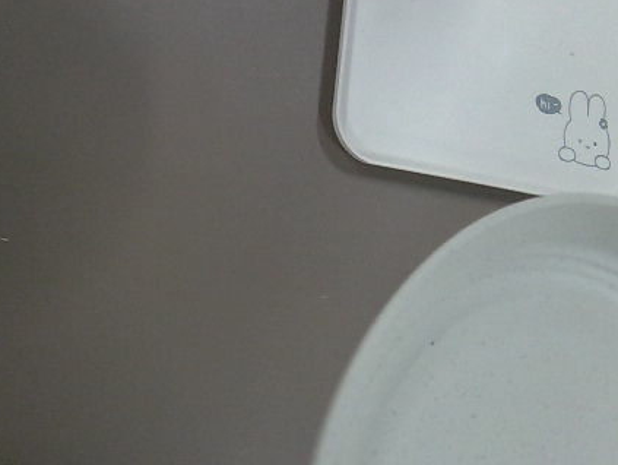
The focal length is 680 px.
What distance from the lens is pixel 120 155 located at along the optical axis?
397mm

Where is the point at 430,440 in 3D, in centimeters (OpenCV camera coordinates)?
(3.3, 5.7, 18.8)

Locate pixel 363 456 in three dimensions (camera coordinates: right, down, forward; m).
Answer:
(0.014, 0.058, 0.177)

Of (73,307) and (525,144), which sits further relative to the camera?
(525,144)

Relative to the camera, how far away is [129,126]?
40.1 centimetres

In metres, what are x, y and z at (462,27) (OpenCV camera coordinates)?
(0.116, -0.156, 0.529)

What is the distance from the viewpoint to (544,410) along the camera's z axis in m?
0.20

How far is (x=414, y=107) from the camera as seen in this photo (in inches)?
19.88

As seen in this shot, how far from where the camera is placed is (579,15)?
59.2 cm

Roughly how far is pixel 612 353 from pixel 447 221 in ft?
1.00

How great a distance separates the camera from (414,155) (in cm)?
50.2

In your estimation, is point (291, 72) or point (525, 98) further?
point (525, 98)

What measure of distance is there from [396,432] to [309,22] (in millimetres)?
343

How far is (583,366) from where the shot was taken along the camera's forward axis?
21.3 cm

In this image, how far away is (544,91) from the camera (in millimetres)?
571

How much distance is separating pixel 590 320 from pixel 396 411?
0.07m

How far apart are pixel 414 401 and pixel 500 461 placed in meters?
0.03

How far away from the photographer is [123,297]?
0.39m

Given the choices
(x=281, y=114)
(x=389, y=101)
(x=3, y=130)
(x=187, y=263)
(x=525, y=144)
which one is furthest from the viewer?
(x=525, y=144)

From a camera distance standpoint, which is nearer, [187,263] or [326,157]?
[187,263]

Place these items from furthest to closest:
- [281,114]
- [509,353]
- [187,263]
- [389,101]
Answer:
1. [389,101]
2. [281,114]
3. [187,263]
4. [509,353]

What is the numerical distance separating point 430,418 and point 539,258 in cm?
5.9

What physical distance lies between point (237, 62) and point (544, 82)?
0.27m
